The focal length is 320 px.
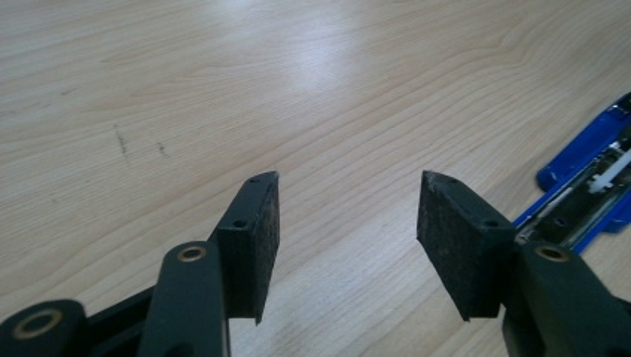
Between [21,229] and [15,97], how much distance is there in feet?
0.39

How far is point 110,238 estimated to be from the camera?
0.552 ft

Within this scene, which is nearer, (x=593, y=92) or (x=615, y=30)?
(x=593, y=92)

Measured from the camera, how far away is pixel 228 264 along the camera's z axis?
0.07 meters

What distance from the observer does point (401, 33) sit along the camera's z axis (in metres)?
0.29

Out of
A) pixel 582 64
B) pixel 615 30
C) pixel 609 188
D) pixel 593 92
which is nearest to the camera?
pixel 609 188

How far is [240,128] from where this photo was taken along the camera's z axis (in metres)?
0.22

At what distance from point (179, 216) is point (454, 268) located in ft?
0.48

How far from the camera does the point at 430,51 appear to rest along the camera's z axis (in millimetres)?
278

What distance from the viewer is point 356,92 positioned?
243 mm

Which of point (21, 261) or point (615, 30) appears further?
point (615, 30)

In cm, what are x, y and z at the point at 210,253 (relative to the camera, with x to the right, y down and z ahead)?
(-2.3, 1.6, 6.9)

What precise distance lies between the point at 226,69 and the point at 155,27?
0.311ft

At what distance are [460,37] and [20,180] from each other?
34.7 cm

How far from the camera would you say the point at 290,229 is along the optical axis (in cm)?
17.4

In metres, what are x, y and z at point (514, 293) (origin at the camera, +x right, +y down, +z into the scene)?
(0.043, 0.025, 0.069)

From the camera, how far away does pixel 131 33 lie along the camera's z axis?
0.28 meters
